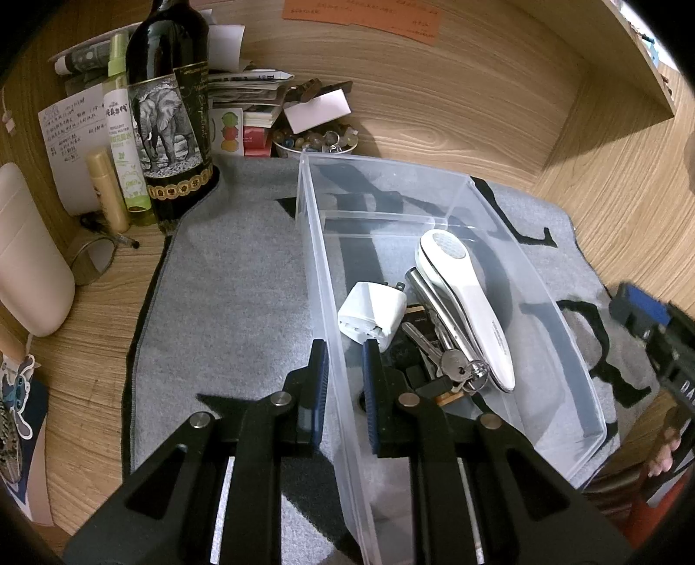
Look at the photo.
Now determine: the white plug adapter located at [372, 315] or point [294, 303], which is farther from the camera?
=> point [294, 303]
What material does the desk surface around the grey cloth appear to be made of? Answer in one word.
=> Wood
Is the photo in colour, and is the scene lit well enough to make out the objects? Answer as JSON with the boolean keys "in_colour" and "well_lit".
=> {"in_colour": true, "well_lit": true}
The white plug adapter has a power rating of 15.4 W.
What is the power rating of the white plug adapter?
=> The white plug adapter has a power rating of 15.4 W.
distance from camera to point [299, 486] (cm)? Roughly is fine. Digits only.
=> 12
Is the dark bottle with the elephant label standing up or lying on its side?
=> The dark bottle is standing upright.
